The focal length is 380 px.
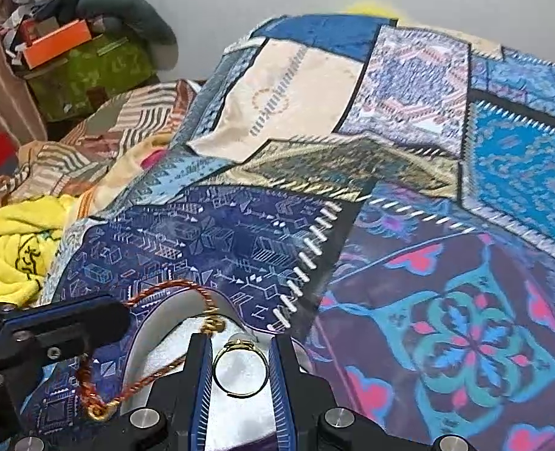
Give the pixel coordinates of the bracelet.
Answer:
[149,339]

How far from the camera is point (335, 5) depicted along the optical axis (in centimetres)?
120.7

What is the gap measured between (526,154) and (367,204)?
0.327m

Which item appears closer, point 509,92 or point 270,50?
point 509,92

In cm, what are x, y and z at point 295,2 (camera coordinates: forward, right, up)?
(125.1, 8.9, 84.8)

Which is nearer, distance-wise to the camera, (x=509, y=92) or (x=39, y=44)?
(x=509, y=92)

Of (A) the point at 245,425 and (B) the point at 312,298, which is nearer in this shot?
(A) the point at 245,425

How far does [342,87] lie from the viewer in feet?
1.786

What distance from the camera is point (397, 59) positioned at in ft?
1.853

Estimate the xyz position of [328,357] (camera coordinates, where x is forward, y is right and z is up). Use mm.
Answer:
(197, 29, -72)

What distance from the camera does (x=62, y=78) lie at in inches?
50.71

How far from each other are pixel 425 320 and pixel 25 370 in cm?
19.0

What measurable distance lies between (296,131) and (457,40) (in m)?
0.386

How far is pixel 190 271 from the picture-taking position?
250mm

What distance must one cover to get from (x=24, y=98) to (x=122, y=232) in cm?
170.0

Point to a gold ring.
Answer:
[239, 368]

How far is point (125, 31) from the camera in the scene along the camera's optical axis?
139.6cm

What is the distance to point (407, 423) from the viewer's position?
16.4 cm

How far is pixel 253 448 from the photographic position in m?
0.145
